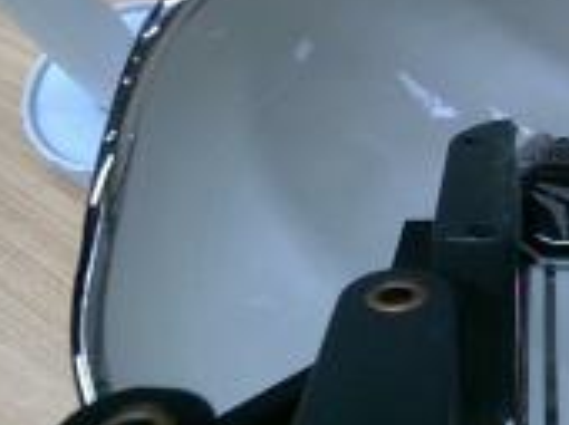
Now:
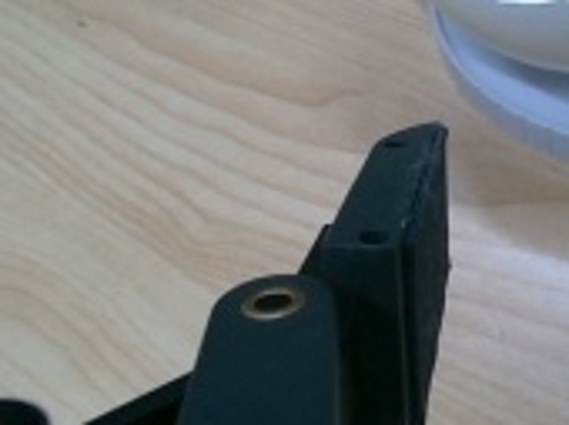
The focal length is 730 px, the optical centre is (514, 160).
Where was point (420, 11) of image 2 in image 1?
hidden
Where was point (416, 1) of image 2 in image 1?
hidden
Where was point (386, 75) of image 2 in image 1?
hidden
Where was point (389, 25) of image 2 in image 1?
hidden
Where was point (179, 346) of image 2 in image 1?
out of view
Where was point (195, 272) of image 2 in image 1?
out of view
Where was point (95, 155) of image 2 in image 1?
out of view
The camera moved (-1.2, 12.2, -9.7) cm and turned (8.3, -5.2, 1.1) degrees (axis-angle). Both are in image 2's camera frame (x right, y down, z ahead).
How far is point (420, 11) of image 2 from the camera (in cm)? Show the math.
In image 1: hidden, so can't triangulate
Estimated depth ≈ 28.6 cm
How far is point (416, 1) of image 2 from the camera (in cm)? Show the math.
In image 1: hidden, so can't triangulate
Estimated depth ≈ 28.9 cm
